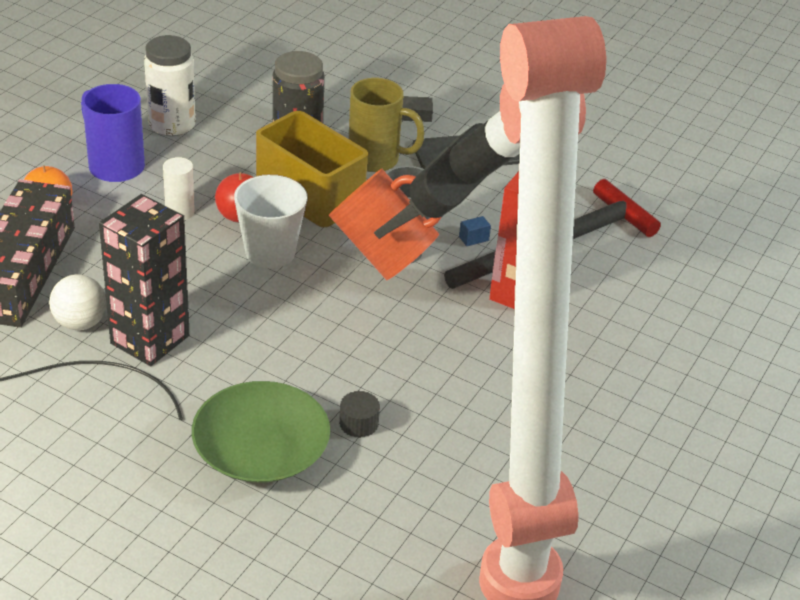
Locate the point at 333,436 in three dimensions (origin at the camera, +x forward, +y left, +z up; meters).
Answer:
(1.632, 0.075, -0.155)

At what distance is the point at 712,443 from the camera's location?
166.1 cm

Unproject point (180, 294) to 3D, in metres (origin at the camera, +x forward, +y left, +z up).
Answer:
(1.684, 0.256, 0.006)

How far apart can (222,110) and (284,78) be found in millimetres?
161

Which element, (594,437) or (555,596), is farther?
(594,437)

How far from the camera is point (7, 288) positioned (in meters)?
1.695

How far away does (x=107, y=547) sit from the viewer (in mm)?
1494

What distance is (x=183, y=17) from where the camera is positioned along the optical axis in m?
2.301

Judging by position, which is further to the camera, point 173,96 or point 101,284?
point 173,96

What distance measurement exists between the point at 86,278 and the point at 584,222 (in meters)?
0.657

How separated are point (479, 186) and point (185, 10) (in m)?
0.631

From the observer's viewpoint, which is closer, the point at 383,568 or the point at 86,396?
the point at 383,568

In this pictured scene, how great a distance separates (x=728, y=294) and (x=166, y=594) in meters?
0.836

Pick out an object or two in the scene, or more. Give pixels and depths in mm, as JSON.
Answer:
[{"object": "box", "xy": [145, 278], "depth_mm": 1609}, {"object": "block", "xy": [419, 106], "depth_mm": 2114}]

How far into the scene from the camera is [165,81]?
1.986 metres

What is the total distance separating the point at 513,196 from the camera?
1.712m

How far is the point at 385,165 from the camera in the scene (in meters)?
2.016

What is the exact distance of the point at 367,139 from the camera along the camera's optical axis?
1984 mm
